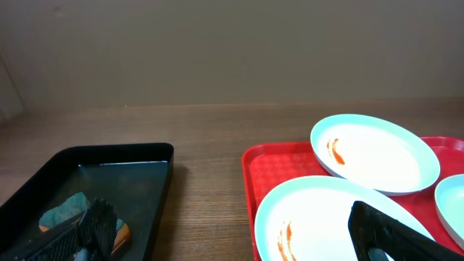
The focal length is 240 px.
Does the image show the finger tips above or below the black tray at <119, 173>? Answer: Below
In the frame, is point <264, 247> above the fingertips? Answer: No
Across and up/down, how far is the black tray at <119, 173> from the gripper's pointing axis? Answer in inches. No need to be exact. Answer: Left by 7 inches / down by 6 inches
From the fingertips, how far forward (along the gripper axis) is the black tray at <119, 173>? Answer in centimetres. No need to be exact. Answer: 23 centimetres
